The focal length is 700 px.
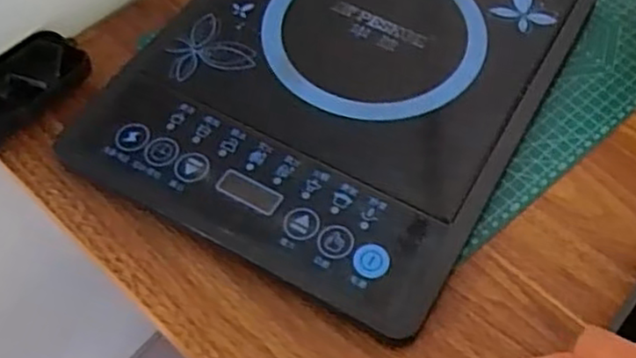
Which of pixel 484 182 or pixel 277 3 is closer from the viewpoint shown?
pixel 484 182

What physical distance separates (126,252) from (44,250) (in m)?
0.472

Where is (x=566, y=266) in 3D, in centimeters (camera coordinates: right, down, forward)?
(16.2, 5.7, 44.5)

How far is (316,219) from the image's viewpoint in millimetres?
446

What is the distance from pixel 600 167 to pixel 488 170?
89 millimetres

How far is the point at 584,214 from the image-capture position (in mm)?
464

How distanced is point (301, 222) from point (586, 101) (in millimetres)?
239

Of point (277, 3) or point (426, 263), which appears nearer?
point (426, 263)

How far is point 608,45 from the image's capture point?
1.774 ft

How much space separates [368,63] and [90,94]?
0.199 meters

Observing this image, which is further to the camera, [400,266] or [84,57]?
[84,57]

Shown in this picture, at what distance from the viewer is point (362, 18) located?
540mm

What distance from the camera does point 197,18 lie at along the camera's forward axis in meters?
0.543

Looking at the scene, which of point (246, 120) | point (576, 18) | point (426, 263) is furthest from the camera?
point (576, 18)

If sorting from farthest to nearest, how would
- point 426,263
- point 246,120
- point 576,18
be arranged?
point 576,18 > point 246,120 > point 426,263

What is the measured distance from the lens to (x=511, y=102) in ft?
1.630

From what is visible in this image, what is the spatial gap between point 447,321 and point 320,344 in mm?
79

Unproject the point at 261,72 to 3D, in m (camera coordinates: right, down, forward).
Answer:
(-0.040, -0.076, 0.505)

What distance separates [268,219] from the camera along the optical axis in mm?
445

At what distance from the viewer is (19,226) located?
0.809 meters

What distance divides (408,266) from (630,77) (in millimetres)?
249

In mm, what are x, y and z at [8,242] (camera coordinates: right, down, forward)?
(-337, 69, 804)

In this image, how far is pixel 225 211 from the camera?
0.449 meters
